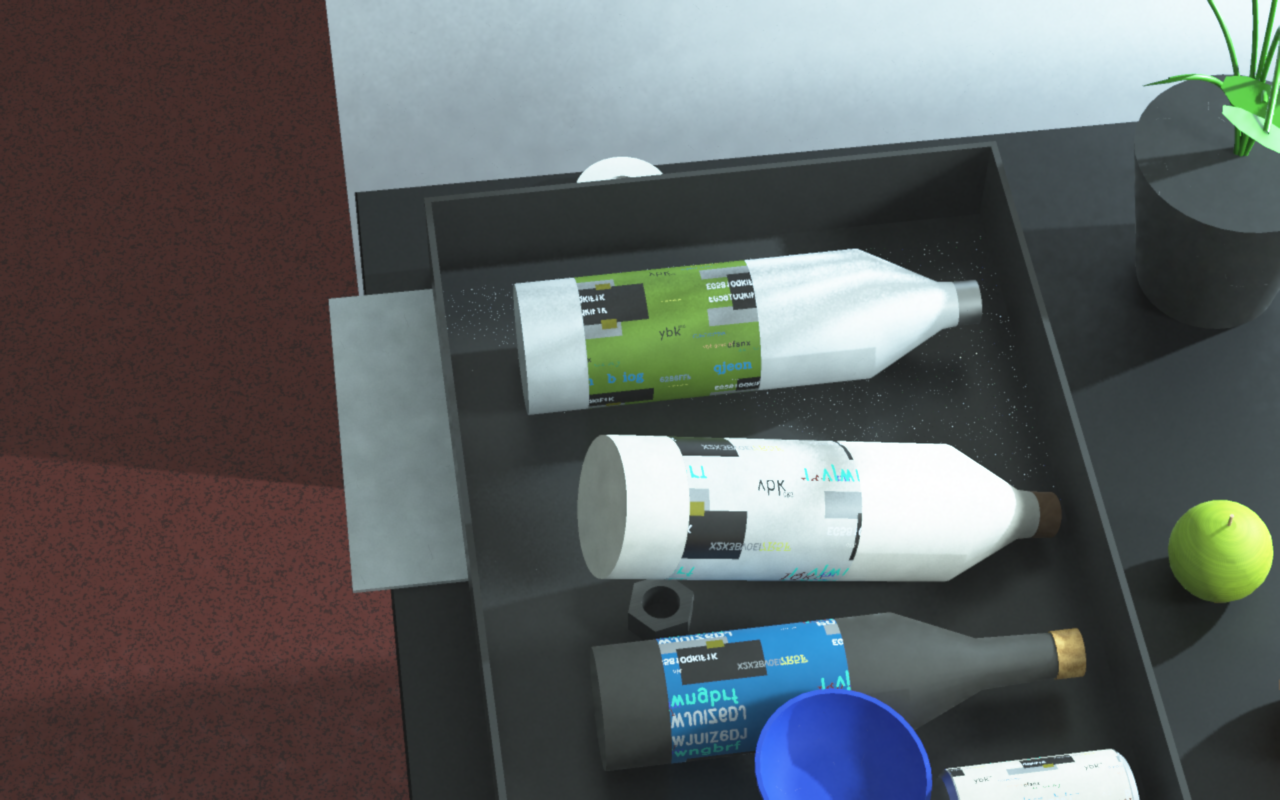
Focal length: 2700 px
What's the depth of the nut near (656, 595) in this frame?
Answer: 1.73 metres.
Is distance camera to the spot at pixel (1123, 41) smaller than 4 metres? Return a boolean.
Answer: True
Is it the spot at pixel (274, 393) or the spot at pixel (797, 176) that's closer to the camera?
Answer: The spot at pixel (797, 176).
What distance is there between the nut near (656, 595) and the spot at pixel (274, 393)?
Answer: 1.15 metres.
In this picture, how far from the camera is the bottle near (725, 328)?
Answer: 1.77 metres.
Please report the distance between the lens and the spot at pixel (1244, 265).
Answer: 1.81 metres.
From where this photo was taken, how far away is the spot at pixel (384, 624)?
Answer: 2.64 metres.
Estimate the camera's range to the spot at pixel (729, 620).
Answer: 1.73 metres.
